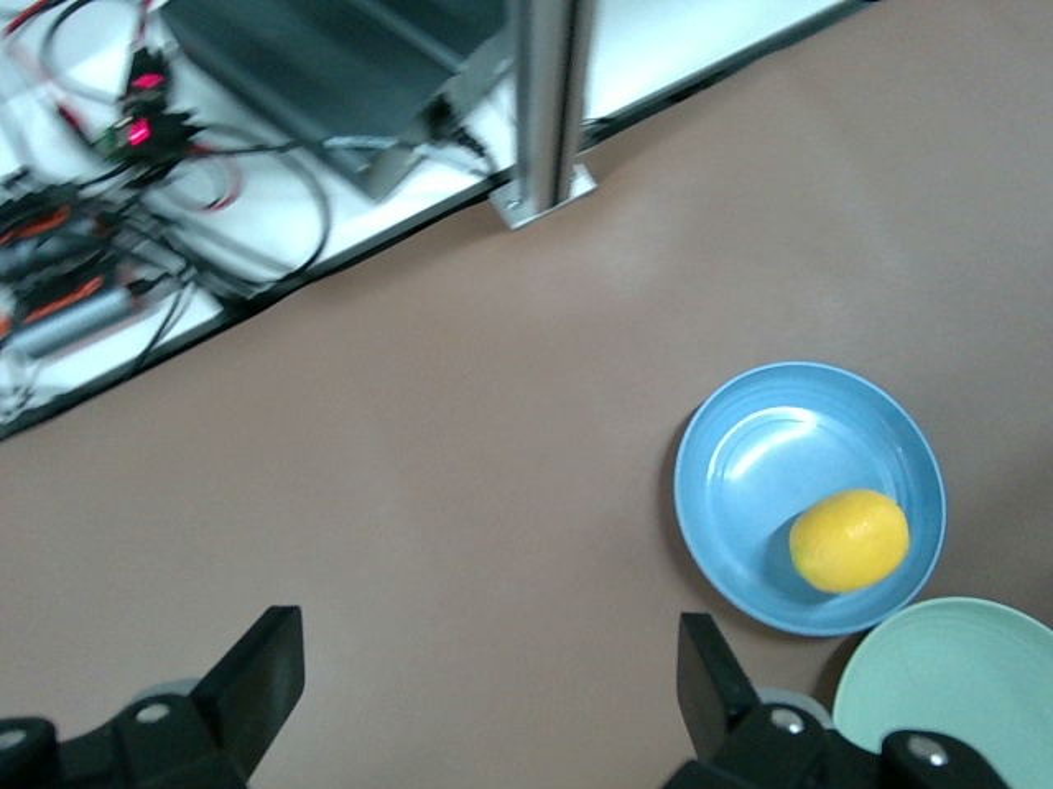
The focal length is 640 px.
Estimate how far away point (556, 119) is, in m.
0.425
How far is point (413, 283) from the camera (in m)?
0.524
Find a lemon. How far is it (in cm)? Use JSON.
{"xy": [849, 541], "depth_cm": 41.2}
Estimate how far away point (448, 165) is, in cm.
53.7
